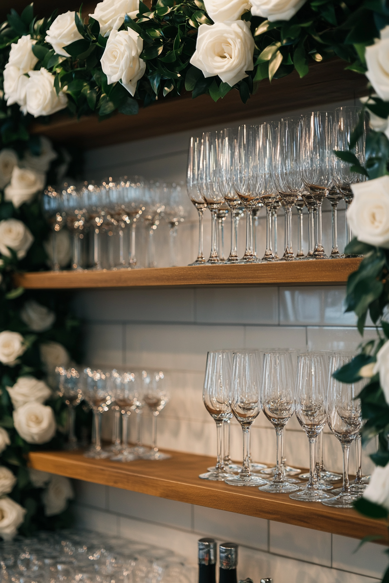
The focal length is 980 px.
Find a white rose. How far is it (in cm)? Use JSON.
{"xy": [123, 59], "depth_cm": 148.4}
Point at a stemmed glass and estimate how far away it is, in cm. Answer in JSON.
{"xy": [343, 425], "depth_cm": 138.2}
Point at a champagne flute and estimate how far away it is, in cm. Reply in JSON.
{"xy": [278, 409], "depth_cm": 143.7}
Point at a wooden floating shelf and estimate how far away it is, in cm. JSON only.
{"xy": [198, 277], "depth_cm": 151.5}
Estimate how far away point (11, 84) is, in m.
1.698
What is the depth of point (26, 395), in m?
1.791
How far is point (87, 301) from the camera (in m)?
1.989
